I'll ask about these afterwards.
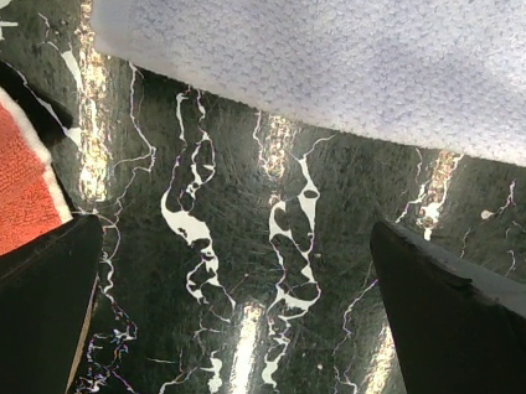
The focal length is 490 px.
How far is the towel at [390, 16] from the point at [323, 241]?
Approximately 117 mm.
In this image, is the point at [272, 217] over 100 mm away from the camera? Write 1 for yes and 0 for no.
1
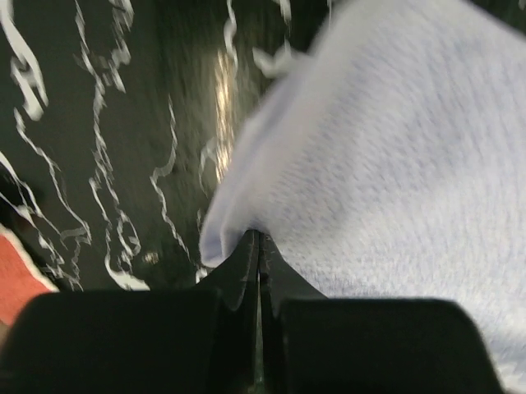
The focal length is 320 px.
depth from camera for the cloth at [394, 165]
Somewhere near 124 mm.
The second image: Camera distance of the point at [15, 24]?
Close to 128 mm.
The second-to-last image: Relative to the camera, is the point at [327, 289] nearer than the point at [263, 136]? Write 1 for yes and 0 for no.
0
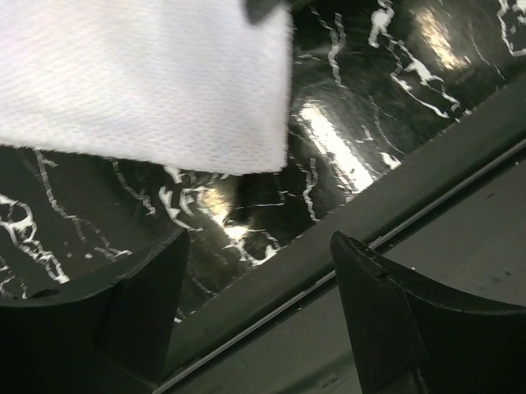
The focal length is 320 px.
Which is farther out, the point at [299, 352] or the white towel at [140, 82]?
The point at [299, 352] is more distant.
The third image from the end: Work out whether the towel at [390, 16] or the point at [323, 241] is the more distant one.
It's the point at [323, 241].
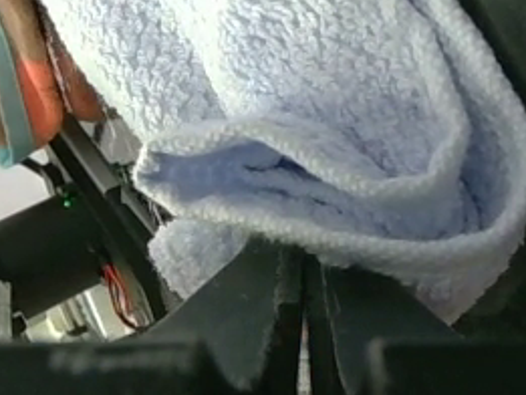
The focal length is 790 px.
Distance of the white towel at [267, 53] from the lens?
Depth: 116 mm.
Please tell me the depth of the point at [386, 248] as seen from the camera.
Somewhere near 98 mm.
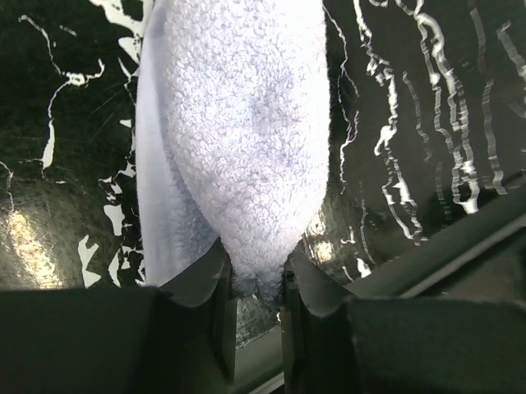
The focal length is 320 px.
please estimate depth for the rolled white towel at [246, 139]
Looks like 114 mm.
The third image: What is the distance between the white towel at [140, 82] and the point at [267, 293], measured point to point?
About 163 mm, straight-line.
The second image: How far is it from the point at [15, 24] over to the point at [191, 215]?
It comes to 107 mm.
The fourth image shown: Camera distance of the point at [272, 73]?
It's roughly 116 mm from the lens.
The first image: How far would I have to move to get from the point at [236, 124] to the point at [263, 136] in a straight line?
About 14 mm apart.
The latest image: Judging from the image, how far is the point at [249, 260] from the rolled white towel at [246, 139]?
I get 42 mm.
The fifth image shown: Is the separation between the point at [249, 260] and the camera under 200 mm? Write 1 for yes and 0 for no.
1
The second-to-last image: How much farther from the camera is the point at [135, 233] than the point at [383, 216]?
335 mm.
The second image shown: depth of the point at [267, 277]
It's 90 mm away.
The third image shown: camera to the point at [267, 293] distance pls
231 mm, roughly.
